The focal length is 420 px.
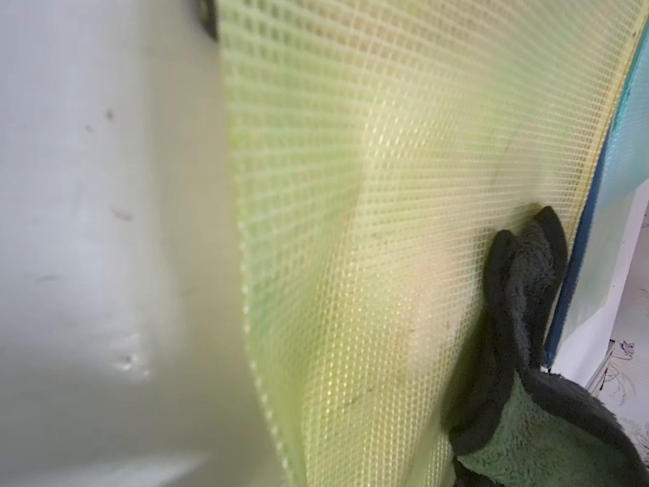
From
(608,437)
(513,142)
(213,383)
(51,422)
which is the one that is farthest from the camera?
(608,437)

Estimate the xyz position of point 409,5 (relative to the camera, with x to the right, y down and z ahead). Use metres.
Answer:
(0.015, -0.040, 0.079)

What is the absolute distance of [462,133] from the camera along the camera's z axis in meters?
0.111

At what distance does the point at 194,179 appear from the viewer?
0.067 m

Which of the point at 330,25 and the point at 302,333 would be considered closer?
the point at 330,25

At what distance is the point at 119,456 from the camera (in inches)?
2.76

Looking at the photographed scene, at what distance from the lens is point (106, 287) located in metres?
0.062

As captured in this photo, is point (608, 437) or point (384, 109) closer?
point (384, 109)

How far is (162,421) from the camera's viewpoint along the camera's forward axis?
7.5 centimetres

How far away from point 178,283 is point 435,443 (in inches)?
5.86

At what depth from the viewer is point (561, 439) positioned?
0.176m

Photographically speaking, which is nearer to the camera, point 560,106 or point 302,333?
point 302,333

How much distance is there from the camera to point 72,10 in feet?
0.170

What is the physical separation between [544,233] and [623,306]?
0.575 meters

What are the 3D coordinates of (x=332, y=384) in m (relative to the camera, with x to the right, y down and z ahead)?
(0.002, 0.034, 0.105)

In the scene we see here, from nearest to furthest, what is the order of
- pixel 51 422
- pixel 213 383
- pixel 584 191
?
1. pixel 51 422
2. pixel 213 383
3. pixel 584 191

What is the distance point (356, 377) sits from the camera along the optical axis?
112 millimetres

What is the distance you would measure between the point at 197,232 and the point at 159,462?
43 millimetres

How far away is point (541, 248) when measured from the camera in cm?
18.6

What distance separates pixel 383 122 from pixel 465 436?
0.152 m

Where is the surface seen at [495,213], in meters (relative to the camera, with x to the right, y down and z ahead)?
(0.062, -0.010, 0.158)

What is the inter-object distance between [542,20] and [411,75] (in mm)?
65

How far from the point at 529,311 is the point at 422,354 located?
78 millimetres
